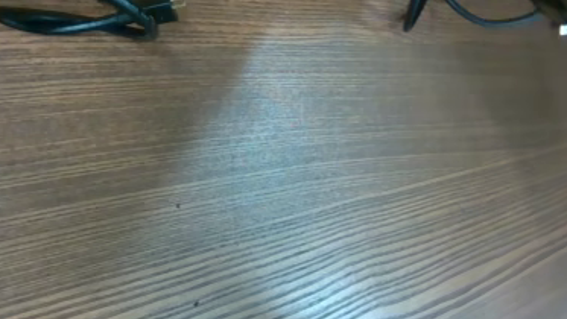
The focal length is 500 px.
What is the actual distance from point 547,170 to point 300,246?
1.252 feet

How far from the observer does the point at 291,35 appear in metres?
0.340

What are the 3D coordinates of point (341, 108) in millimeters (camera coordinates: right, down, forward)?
(42, -37, 375)

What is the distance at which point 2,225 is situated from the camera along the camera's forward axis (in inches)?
9.14

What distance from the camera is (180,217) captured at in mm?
296

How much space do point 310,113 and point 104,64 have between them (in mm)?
151

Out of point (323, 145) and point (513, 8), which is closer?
point (323, 145)

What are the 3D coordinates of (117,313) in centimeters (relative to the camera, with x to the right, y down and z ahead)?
(-9.6, 9.0, 27.4)

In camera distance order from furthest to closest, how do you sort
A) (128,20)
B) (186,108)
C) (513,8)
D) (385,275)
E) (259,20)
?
1. (513,8)
2. (385,275)
3. (259,20)
4. (186,108)
5. (128,20)

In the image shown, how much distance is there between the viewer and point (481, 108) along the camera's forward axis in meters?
0.495

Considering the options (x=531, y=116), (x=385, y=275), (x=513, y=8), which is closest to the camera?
(x=385, y=275)

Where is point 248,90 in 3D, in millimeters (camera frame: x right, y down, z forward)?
(-23, -44, 322)

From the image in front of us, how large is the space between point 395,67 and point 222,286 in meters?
0.224

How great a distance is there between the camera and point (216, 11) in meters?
0.302

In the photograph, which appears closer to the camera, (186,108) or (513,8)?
(186,108)

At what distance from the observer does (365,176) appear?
1.310 feet

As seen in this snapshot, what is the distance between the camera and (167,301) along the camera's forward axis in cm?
29.4

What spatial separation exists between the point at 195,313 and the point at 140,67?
0.156m

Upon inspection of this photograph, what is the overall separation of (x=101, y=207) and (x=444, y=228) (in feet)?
1.088

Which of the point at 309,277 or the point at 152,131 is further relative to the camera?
the point at 309,277

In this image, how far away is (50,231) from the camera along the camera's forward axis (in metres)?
0.247

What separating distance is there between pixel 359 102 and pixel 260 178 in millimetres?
108

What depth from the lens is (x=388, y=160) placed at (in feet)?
1.361
